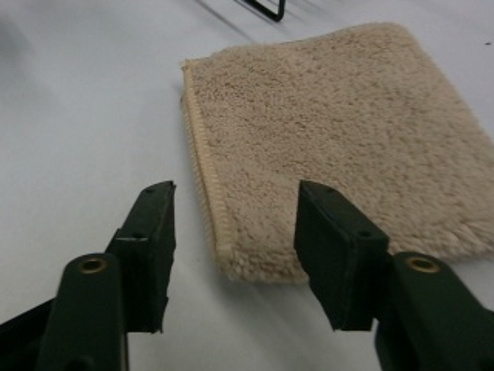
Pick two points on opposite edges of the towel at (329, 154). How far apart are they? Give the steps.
Physical span ≈ 13.0 cm
Edges: (194, 174), (483, 133)
Span in pixels = √((483 - 194)² + (174 - 133)²) = 292 px
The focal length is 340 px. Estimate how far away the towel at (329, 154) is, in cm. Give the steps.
Depth = focal length × physical span / span in pixels = 340 × 13.0 / 292 = 15.1 cm
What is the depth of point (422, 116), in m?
0.153
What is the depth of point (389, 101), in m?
0.162
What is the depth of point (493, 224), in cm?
12.7
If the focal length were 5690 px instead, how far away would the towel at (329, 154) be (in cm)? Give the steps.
Depth = focal length × physical span / span in pixels = 5690 × 13.0 / 292 = 253.3 cm
